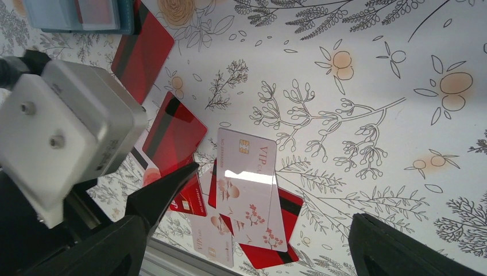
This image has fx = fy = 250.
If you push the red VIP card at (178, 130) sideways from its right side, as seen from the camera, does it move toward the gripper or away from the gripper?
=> away from the gripper
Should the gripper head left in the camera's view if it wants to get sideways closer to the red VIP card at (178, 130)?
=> yes
